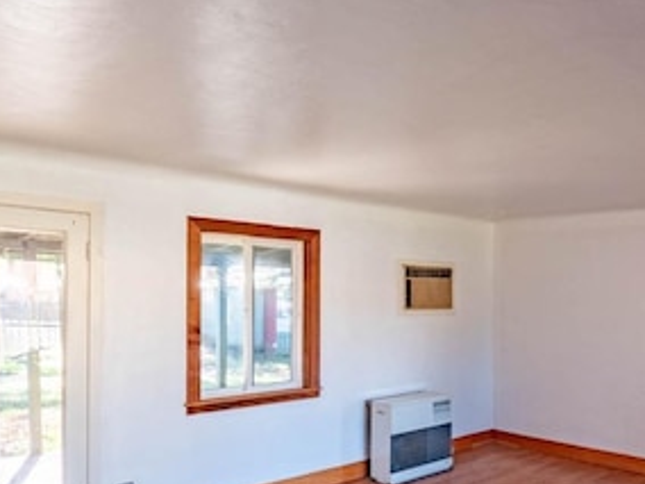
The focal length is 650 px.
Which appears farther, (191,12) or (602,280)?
(602,280)

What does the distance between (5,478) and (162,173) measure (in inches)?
79.7

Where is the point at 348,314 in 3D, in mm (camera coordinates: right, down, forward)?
(250, 631, 5617)

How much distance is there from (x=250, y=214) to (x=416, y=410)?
209cm

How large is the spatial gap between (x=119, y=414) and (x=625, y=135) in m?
3.50

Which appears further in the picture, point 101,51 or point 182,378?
point 182,378

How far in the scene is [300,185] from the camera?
503 centimetres

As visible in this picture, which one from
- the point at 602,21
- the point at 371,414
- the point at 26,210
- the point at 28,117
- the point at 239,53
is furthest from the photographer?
the point at 371,414

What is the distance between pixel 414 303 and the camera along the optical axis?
19.9ft

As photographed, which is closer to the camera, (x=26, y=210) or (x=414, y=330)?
(x=26, y=210)

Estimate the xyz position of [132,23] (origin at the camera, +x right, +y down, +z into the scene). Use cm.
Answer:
(-54, -65, 227)

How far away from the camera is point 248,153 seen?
403 centimetres

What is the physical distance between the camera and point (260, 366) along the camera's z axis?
5.21m

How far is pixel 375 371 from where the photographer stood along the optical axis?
576cm

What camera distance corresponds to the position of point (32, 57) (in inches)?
104

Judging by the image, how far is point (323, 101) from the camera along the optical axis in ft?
9.55

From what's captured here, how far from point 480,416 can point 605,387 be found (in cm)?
145

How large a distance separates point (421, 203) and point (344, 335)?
4.27 ft

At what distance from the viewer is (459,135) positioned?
3297mm

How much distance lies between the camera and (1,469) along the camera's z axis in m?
4.08

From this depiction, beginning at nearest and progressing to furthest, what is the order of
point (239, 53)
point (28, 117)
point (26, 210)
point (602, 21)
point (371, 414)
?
point (602, 21)
point (239, 53)
point (28, 117)
point (26, 210)
point (371, 414)

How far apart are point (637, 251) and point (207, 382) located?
3.74 meters

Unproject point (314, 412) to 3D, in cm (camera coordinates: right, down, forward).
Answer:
(-4, 139, 532)
